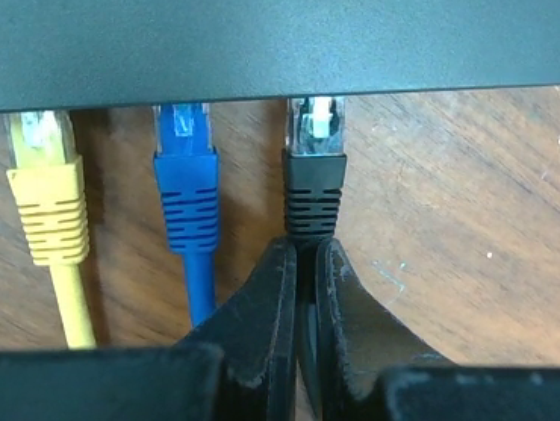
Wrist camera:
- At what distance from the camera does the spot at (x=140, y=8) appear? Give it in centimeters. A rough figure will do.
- ~10 centimeters
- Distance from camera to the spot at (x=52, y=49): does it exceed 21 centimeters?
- no
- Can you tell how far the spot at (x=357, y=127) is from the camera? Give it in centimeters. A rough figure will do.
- ~15 centimeters
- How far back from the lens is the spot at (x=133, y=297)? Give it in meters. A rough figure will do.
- ~0.15 meters
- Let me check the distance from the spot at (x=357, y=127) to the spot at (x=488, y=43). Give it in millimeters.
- ~43 millimeters
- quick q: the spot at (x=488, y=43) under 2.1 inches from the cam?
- no
